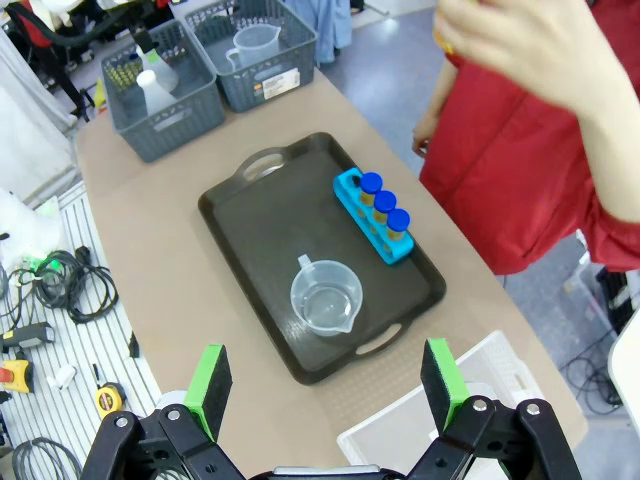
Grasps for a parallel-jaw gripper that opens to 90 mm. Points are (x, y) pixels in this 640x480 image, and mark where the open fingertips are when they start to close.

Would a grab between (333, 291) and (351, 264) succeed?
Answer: Yes

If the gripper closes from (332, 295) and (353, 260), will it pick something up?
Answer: Yes

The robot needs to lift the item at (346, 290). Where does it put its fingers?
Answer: [[334, 316], [368, 322]]

